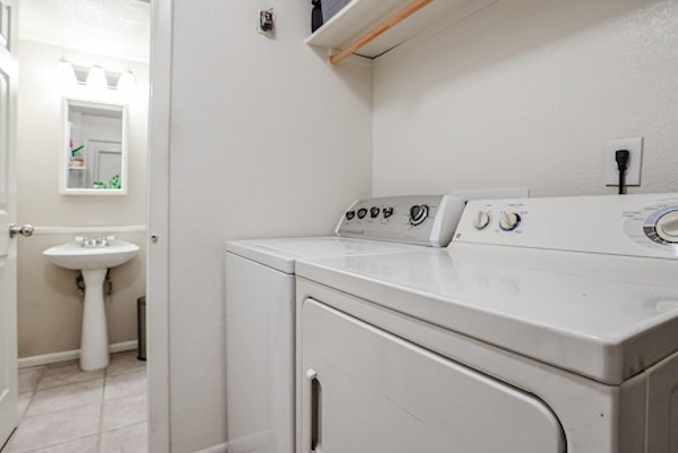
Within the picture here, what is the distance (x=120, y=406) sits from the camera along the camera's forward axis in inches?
79.1

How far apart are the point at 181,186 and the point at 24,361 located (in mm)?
2057

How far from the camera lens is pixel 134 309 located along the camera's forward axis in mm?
2808

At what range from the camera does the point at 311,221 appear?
1726mm

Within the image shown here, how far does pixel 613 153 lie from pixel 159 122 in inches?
59.3

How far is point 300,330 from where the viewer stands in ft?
2.94

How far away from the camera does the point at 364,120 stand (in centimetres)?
188

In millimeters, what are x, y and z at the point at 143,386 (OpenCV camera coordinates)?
(-1131, 932, 2222)

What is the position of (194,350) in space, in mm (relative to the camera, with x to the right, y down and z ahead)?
(-566, 494, 1500)

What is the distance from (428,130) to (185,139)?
99cm

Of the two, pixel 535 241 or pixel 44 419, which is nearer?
pixel 535 241

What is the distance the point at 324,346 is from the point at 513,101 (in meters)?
1.02

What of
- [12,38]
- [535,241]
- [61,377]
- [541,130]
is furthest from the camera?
[61,377]

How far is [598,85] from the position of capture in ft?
3.25

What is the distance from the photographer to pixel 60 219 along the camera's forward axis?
2659 mm

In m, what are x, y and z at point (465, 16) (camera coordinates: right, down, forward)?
(0.49, -0.81, 1.37)

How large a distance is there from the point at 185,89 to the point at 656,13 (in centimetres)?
152

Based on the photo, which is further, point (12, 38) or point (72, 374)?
point (72, 374)

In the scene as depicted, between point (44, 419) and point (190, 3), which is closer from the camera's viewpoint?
point (190, 3)

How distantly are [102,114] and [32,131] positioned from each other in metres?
0.42

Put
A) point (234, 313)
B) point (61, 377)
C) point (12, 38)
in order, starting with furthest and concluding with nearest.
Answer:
1. point (61, 377)
2. point (12, 38)
3. point (234, 313)

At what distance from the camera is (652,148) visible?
0.88 metres

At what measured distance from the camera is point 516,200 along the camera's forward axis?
1.02 metres
